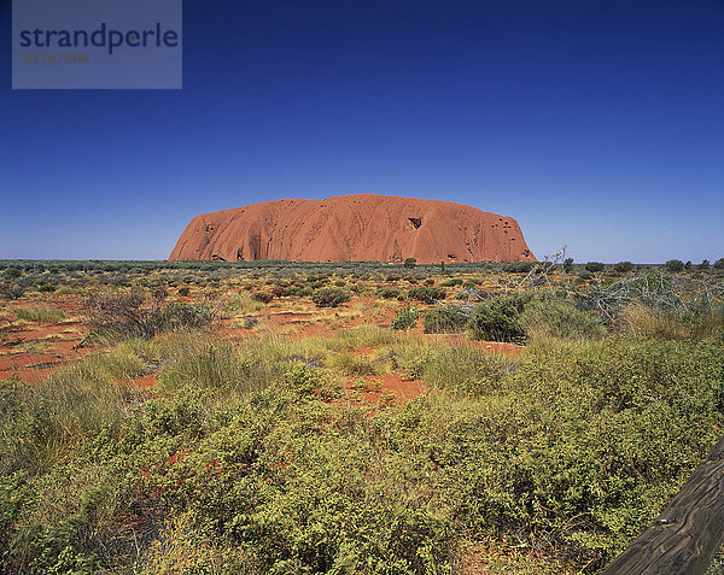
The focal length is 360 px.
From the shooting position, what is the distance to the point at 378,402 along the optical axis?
15.8ft

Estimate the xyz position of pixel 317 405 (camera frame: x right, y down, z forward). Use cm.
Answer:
(-46, 123, 374)

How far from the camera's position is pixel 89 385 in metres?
4.69

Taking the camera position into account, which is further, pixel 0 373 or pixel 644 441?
pixel 0 373

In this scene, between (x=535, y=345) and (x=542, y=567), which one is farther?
(x=535, y=345)

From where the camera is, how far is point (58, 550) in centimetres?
212

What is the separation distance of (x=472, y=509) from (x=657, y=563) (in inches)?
41.5

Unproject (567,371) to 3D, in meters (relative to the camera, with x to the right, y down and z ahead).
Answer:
(2.62, 1.08, 4.58)

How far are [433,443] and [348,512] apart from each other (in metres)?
1.09

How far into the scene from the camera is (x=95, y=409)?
3.84 m

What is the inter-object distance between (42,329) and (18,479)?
11362mm

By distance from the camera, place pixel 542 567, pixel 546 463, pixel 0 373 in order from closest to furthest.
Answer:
pixel 542 567 < pixel 546 463 < pixel 0 373

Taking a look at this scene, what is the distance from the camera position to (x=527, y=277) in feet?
32.7

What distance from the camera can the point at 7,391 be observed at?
4203 millimetres

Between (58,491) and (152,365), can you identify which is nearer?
(58,491)

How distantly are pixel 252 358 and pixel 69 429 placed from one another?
94.4 inches

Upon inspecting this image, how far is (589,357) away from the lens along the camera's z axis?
199 inches

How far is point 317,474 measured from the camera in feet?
8.11

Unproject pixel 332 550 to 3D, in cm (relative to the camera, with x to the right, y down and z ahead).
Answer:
(-18, 157, 214)

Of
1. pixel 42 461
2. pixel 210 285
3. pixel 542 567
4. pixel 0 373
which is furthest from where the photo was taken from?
pixel 210 285

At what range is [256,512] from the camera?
2363 millimetres

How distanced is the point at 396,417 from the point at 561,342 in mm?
4589

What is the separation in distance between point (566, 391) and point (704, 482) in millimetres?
1769
